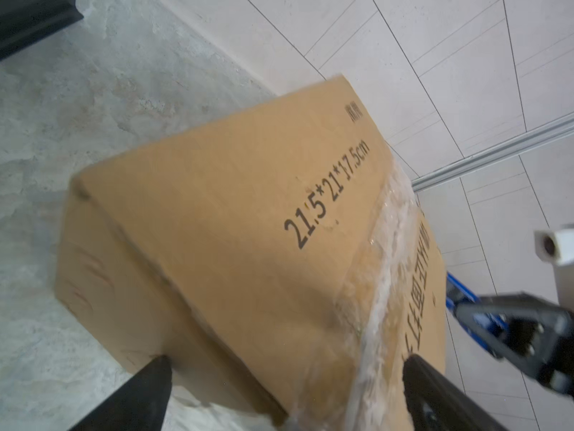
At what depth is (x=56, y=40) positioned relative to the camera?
0.773 ft

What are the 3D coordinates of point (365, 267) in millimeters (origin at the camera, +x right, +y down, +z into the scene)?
(45, 28, 135)

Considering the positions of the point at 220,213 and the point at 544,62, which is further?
the point at 544,62

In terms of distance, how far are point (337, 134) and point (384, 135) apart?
521mm

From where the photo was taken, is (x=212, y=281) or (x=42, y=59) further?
(x=42, y=59)

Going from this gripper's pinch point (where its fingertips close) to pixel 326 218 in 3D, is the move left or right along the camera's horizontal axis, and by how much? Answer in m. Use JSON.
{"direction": "right", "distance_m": 0.021}

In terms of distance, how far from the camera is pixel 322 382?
9.0 centimetres

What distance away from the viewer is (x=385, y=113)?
0.561 m

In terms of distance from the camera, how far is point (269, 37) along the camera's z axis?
1.343ft

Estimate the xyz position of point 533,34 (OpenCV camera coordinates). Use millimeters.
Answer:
(412, -281, 419)

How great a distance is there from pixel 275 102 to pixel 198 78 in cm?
26.8

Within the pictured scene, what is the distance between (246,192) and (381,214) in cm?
10.9

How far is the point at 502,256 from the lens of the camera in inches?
24.21

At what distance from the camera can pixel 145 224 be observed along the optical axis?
0.068 metres

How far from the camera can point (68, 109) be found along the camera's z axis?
0.735 feet

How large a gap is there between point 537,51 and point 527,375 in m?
0.516

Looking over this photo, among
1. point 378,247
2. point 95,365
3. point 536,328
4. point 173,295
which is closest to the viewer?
point 173,295

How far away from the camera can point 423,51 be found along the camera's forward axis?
17.35 inches

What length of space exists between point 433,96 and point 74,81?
23.62 inches

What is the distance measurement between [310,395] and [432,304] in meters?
0.155

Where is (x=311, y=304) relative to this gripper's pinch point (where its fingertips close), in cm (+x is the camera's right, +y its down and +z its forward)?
(1.1, -2.1, 0.7)

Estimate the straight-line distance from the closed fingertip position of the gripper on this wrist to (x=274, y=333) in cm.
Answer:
2.0

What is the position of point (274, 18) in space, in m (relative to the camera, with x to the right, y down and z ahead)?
(-0.020, -0.282, 0.387)

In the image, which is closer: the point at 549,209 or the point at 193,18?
the point at 193,18

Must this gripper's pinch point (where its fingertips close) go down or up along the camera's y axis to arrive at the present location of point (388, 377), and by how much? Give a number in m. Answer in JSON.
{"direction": "down", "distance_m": 0.023}

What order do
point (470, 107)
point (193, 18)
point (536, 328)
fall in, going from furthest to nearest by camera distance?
1. point (470, 107)
2. point (193, 18)
3. point (536, 328)

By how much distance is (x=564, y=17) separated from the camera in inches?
15.64
